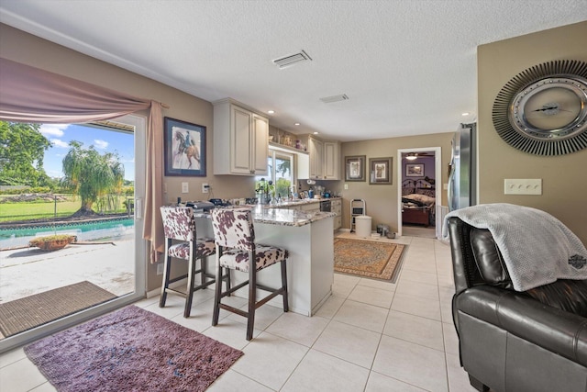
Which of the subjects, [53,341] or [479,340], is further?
[53,341]

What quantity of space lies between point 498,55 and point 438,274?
256cm

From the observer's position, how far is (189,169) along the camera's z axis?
3045 mm

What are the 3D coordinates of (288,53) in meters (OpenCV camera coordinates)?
(-0.04, -1.27, 2.17)

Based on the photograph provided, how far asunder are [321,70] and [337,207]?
4.23 meters

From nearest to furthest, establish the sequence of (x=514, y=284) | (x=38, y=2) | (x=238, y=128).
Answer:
1. (x=514, y=284)
2. (x=38, y=2)
3. (x=238, y=128)

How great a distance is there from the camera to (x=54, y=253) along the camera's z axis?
6.94ft

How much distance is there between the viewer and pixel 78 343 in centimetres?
185

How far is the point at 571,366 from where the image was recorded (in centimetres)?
98

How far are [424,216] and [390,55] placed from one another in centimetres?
571

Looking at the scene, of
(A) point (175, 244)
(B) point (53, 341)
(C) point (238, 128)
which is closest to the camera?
(B) point (53, 341)

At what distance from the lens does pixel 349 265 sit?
361cm

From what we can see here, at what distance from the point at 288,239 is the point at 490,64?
227cm

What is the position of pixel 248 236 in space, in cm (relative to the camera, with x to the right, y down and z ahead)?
(-36, 32, 191)

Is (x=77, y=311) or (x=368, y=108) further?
(x=368, y=108)

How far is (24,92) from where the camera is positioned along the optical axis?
174 centimetres

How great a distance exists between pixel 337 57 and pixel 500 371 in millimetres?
2454

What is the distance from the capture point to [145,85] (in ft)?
8.48

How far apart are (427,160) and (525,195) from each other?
22.9 feet

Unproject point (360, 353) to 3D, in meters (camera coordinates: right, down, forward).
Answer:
(0.49, 1.14, 1.75)

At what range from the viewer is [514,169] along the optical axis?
196cm

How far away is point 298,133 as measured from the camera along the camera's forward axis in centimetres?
546
